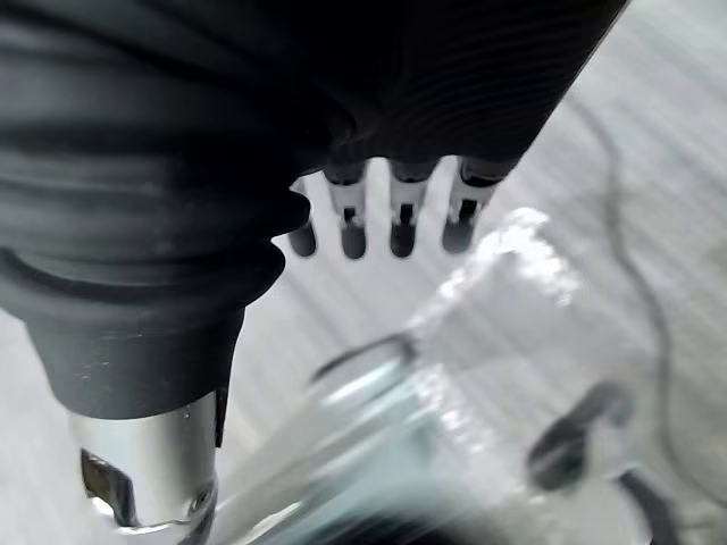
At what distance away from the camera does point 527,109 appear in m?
0.084

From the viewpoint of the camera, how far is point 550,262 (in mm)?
588

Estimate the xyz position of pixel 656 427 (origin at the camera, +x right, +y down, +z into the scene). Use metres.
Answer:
(0.473, 0.223, 0.535)

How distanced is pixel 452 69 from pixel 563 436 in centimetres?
65.8

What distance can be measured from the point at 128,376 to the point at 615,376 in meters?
0.687

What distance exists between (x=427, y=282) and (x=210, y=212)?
58.4 cm

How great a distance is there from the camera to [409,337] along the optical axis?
0.619m

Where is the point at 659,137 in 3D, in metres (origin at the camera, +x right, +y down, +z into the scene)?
(0.505, -0.245, 0.565)

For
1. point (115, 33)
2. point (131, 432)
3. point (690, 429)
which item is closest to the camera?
point (115, 33)

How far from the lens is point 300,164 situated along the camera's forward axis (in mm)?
64

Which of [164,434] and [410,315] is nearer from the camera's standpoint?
[164,434]

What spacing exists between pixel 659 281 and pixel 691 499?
0.340m

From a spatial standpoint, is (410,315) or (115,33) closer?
(115,33)

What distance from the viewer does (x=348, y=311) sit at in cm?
64.6

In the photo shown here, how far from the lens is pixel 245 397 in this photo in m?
0.678

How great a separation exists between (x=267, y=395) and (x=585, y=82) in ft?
2.645

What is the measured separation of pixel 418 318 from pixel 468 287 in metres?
0.102

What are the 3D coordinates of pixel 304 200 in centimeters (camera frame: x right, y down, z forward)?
(-1.1, -1.9, 7.6)

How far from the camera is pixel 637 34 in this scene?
0.577 m

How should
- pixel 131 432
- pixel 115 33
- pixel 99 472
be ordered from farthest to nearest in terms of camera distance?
pixel 99 472, pixel 131 432, pixel 115 33

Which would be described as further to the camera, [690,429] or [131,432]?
[690,429]

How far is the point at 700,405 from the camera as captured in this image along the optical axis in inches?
20.70

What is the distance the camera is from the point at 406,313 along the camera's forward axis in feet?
2.042
